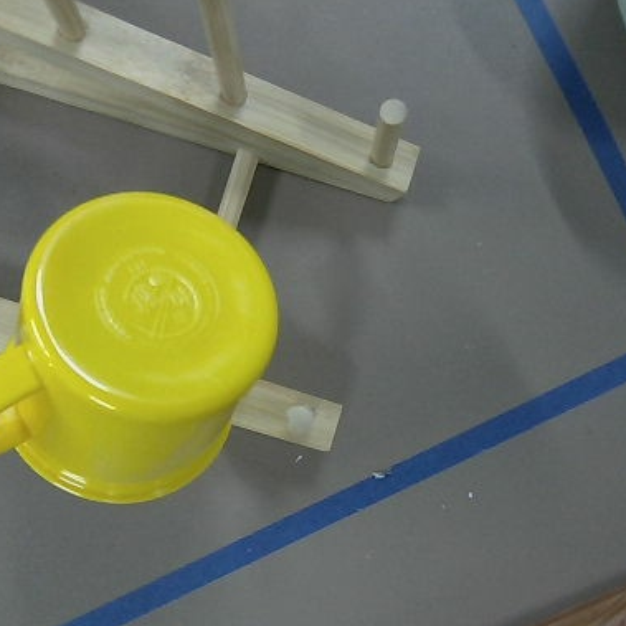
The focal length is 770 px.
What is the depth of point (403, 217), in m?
0.303
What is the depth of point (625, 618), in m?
0.280
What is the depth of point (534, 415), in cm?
29.8
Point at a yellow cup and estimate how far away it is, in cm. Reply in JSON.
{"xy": [149, 327], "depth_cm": 19.3}
